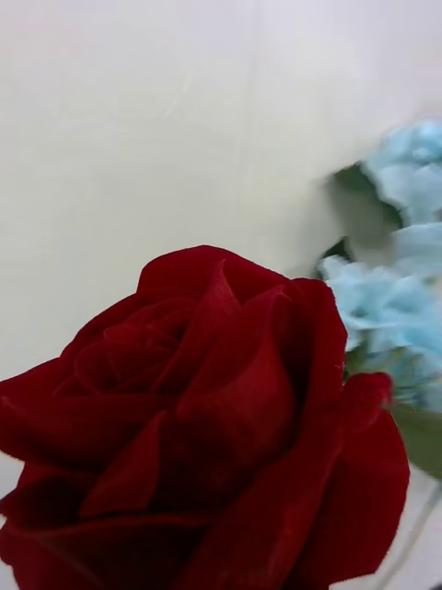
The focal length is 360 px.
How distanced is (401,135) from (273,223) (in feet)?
0.500

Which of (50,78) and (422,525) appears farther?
(422,525)

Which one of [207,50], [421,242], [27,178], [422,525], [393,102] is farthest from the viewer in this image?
[422,525]

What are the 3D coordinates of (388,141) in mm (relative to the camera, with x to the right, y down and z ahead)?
(148, -134, 313)

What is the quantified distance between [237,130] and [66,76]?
0.108 meters

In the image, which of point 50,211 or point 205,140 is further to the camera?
point 205,140

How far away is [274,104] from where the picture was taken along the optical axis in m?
0.258

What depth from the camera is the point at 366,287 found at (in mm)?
239

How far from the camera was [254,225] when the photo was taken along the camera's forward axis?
259 mm

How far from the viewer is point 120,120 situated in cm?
20.9

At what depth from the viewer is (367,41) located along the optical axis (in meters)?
0.297

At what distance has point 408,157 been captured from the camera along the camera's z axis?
11.28 inches

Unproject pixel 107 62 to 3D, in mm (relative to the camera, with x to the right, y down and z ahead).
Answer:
(-63, -132, 203)

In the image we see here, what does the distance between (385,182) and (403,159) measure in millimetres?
37

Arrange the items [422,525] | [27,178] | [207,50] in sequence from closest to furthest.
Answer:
[27,178] → [207,50] → [422,525]

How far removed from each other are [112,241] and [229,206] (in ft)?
0.275

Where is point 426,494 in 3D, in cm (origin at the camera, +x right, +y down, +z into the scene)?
(23.1, 22.2, 39.7)

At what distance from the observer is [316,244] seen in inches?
11.33

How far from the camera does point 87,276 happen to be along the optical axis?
20.7 centimetres

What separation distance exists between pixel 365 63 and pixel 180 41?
0.168 m

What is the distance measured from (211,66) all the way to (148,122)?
6.0 centimetres

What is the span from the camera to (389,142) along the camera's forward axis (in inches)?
12.25

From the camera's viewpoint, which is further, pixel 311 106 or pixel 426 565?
pixel 426 565
